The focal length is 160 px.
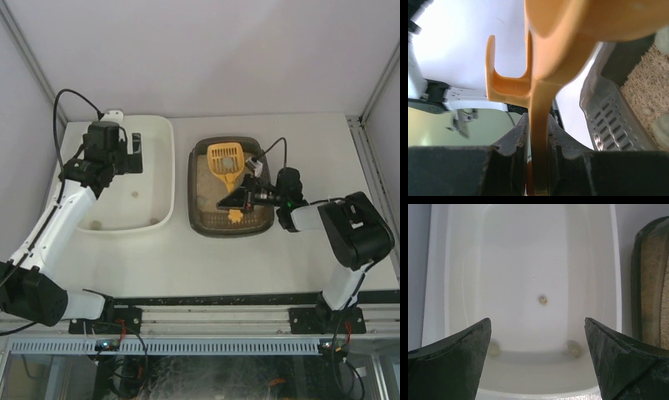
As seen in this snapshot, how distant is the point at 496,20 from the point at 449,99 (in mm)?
378

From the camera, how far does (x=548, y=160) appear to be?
9.2cm

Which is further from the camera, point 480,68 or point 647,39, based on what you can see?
point 480,68

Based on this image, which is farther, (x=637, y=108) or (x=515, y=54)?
(x=515, y=54)

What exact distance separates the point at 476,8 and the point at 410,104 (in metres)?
0.420

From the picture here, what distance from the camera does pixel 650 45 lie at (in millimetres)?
188

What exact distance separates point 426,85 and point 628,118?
1.827 ft

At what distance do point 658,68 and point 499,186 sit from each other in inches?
8.10

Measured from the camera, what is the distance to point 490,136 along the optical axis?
1.270 meters

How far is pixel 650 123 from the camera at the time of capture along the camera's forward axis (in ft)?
0.579

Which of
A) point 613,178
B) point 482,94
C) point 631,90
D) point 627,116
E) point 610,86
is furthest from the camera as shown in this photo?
point 482,94

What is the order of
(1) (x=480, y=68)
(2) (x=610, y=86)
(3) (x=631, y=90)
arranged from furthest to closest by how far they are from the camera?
(1) (x=480, y=68)
(3) (x=631, y=90)
(2) (x=610, y=86)

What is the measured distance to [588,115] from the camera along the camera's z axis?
20.3 centimetres

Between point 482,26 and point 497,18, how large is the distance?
0.073 metres

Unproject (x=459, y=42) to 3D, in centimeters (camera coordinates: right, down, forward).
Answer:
(-35.5, -24.6, 70.4)

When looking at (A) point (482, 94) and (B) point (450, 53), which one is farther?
(B) point (450, 53)

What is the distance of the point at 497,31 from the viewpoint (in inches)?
27.13

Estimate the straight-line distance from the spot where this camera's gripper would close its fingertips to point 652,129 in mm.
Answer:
127

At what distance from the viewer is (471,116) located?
39.89 inches

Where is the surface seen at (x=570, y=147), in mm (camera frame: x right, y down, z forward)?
(16, 25, 80)

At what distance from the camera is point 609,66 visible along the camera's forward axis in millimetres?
202

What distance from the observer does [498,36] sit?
70.6 centimetres

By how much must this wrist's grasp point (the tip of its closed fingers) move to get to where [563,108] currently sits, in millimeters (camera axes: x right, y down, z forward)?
(70, 13, 302)

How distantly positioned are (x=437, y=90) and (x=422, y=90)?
4.3cm

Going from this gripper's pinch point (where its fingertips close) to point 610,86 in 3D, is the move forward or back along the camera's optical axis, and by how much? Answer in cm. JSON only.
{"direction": "forward", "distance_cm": 3.0}

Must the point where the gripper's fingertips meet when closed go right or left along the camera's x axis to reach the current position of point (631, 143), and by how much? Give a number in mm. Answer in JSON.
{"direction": "right", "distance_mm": 85}

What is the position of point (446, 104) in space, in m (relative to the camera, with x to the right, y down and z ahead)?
(-0.297, 0.019, 0.503)
